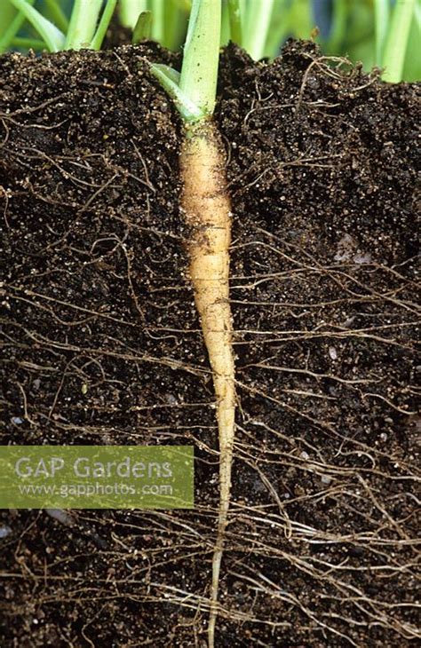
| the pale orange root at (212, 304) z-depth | 23.2 cm |
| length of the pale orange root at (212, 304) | 12.0 cm |
